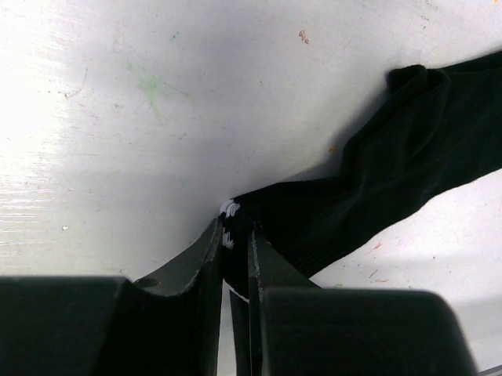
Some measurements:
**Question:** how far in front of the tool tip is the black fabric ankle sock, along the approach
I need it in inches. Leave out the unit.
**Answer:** 1.9

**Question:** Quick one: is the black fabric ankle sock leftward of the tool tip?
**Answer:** no

